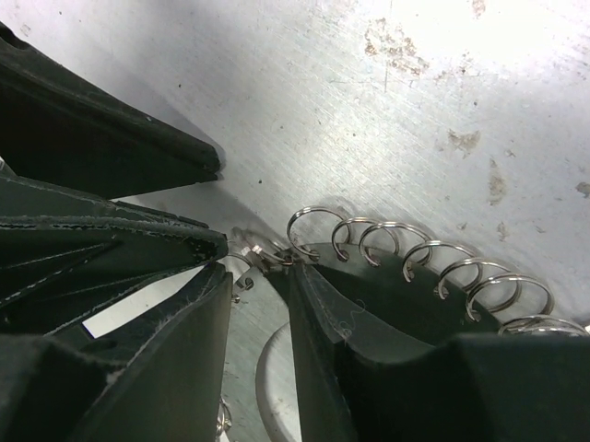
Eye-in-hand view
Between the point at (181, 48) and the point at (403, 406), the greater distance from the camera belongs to the point at (181, 48).
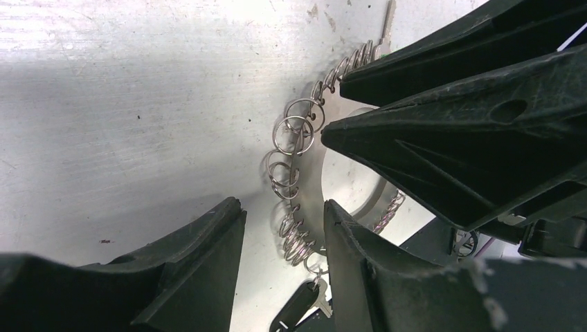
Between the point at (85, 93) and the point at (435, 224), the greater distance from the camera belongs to the point at (435, 224).
